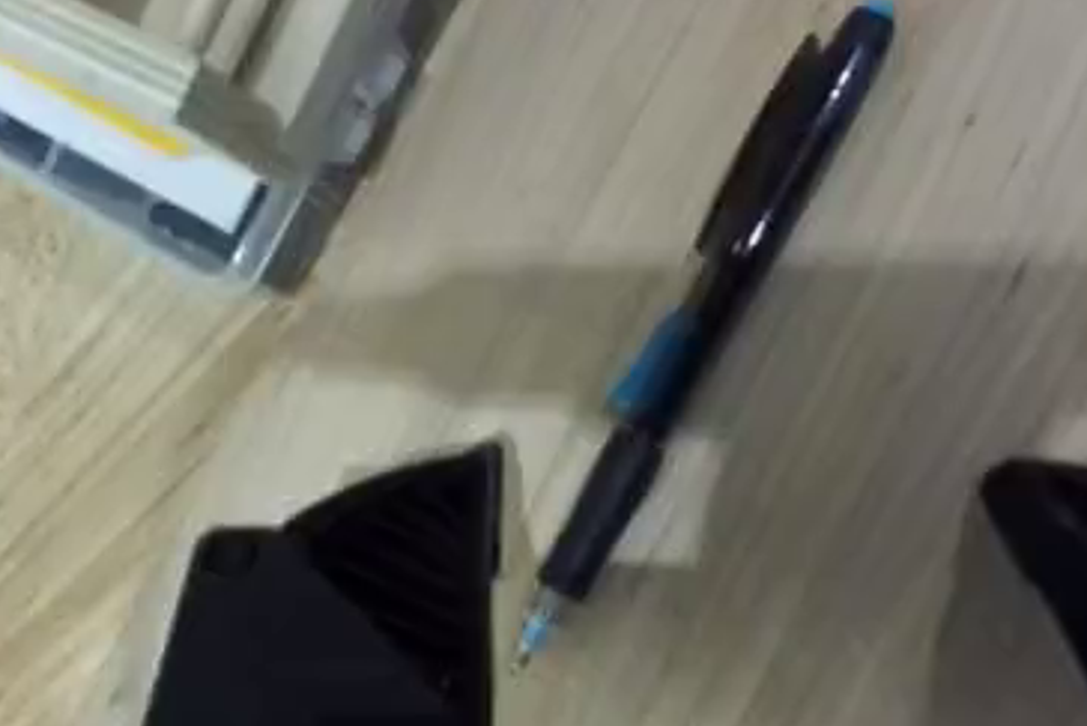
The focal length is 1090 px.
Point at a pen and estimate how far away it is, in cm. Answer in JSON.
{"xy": [804, 118], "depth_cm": 20.9}
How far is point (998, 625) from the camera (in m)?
0.205
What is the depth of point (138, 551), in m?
0.238
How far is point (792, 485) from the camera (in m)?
0.213
